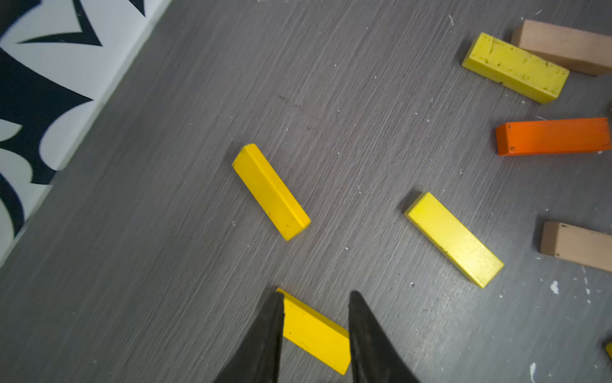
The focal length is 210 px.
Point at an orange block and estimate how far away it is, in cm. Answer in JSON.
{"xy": [528, 142], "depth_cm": 20.1}
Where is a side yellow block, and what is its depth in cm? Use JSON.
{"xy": [506, 64], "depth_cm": 21.0}
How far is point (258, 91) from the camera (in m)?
0.248
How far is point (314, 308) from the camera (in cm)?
21.4
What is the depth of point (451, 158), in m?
0.219
